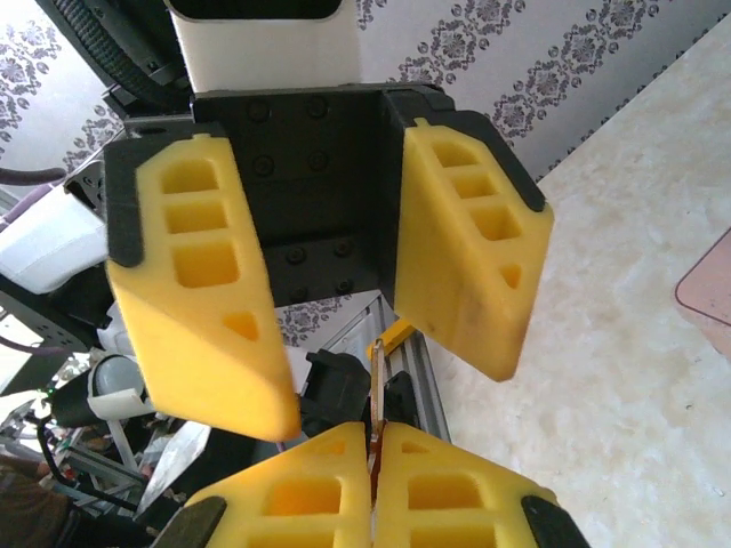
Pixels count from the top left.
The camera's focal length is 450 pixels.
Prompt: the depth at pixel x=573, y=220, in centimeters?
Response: 52.0

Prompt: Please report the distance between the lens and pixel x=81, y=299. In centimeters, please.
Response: 39.5

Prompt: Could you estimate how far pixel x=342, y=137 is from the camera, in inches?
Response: 5.1

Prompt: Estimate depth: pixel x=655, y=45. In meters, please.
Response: 0.602

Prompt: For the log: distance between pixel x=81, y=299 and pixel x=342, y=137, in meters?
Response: 0.366

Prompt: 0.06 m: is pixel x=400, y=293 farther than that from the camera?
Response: yes

